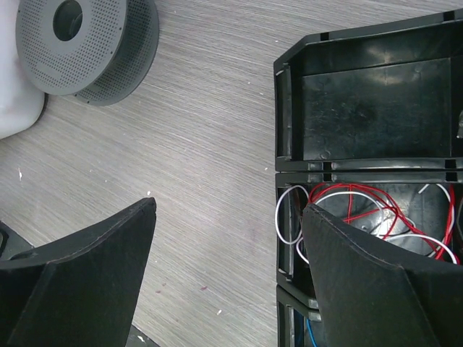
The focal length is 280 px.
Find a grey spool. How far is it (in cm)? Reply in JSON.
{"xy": [89, 50], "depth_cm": 35.4}
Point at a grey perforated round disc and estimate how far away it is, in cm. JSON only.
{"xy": [68, 40], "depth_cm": 39.6}
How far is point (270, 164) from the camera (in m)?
0.340
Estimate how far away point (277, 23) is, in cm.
33.7
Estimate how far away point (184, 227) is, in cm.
38.1
